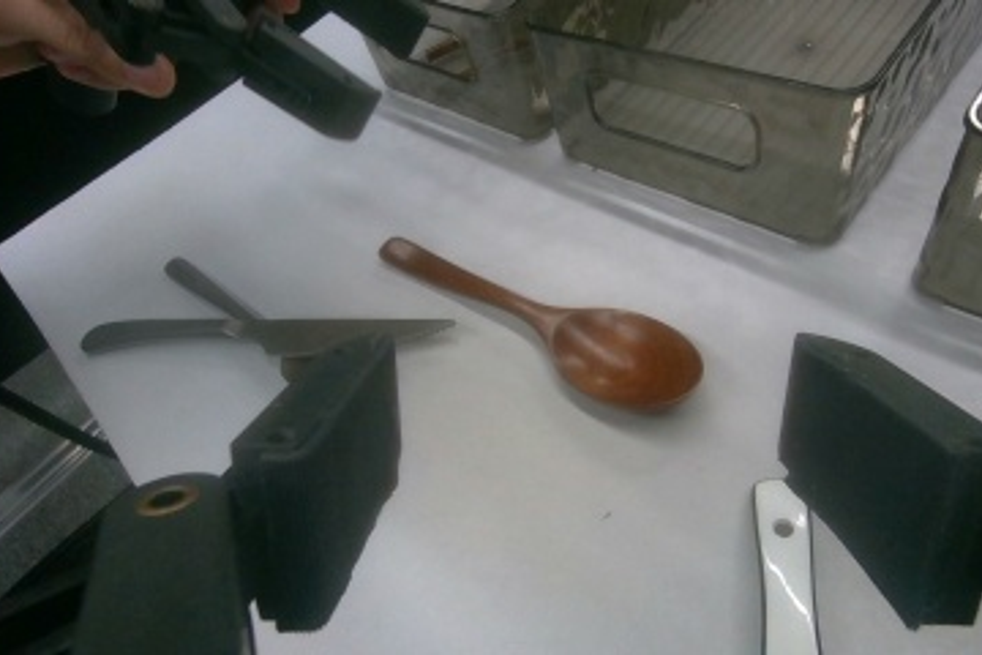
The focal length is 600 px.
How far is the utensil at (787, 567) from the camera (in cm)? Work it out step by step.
True size ≈ 1.3 cm
Endpoints: (764, 569), (810, 566)
Size in pixels = √((810 - 764)² + (569 - 566)²) = 46 px
Distance = focal length · true size / size in pixels = 600 · 1.3 / 46 = 17.0 cm
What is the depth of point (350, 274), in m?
0.31
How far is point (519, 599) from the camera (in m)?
0.20
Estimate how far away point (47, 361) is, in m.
1.35
